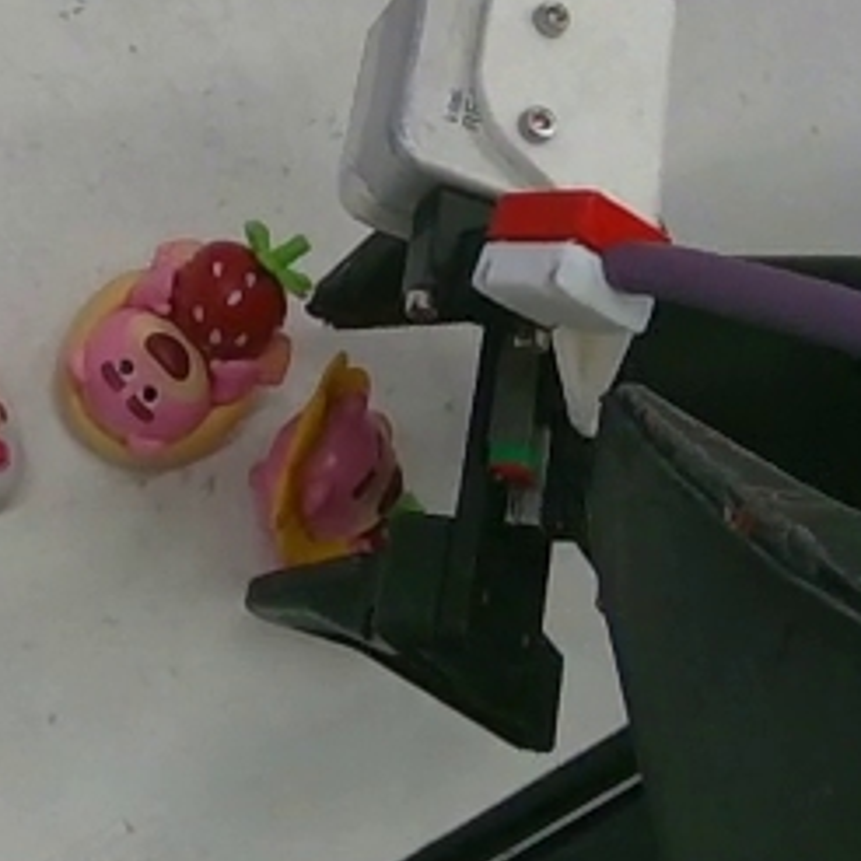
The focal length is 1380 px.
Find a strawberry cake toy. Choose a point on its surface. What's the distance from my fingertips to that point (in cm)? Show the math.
Where the fingertips would meet: at (215, 409), depth ≈ 14.9 cm
Strawberry cake toy: at (173, 348), depth ≈ 35.7 cm
Ahead = object depth - fingertip depth = 35.7 - 14.9 = 20.8 cm
Right of the fingertips ≈ -1.8 cm
Down from the fingertips ≈ 0.8 cm
Straight-line distance = sqrt(ahead^2 + right^2 + down^2) = sqrt(20.8^2 + (-1.8)^2 + 0.8^2) = 20.9 cm
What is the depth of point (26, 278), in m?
0.390
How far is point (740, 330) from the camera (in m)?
0.249
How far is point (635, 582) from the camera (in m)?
0.130
